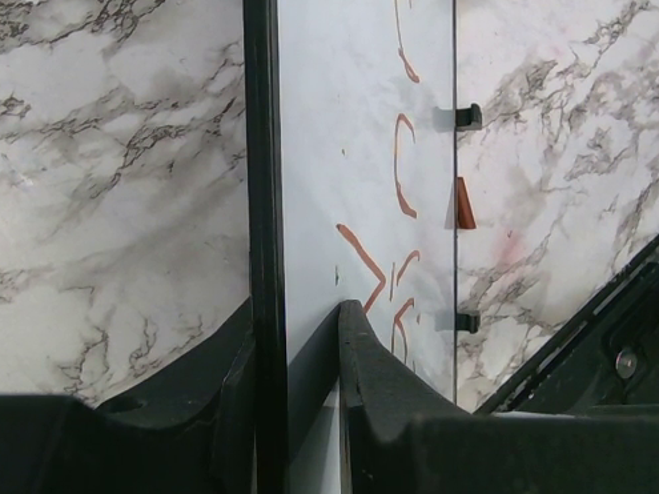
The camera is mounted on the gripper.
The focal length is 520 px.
(1) What's the camera depth reading for pixel 129,301?
Solution: 0.299 metres
(2) What's the camera depth reading for pixel 376,129?
Solution: 0.182 metres
(3) What's the camera depth reading for pixel 24,53?
Solution: 0.270 metres
(4) What's the camera depth reading for pixel 250,362?
Solution: 0.103 metres
(5) What's the camera depth reading for pixel 542,175?
Solution: 0.447 metres
